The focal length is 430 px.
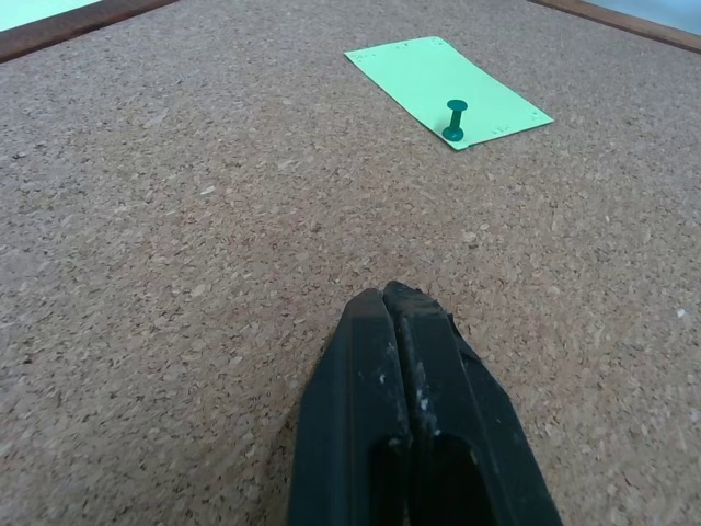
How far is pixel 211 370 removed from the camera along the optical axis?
94 millimetres

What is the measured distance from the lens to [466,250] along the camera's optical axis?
0.398 ft

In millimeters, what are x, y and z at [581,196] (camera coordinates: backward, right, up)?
(-140, 75, 22)

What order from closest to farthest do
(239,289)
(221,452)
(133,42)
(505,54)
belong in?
1. (221,452)
2. (239,289)
3. (133,42)
4. (505,54)

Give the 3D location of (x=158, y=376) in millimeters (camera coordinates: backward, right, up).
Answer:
(-92, -41, -24)

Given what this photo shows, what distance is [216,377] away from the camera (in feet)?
0.305

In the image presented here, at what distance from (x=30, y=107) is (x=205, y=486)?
5.54 inches

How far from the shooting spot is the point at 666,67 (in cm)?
20.7

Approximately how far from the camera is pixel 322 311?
0.105 metres

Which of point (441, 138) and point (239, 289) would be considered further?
point (441, 138)

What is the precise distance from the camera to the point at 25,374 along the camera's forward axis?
0.090 meters

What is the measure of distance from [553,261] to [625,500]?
0.060 metres

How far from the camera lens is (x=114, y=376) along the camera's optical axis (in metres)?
0.091

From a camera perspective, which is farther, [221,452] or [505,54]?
[505,54]

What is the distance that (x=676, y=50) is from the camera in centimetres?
22.0

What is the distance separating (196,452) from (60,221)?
7.5 cm

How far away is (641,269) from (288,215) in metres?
0.102

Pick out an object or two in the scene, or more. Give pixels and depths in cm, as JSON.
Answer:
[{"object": "dark green pushpin", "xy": [454, 118], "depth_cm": 14.9}]
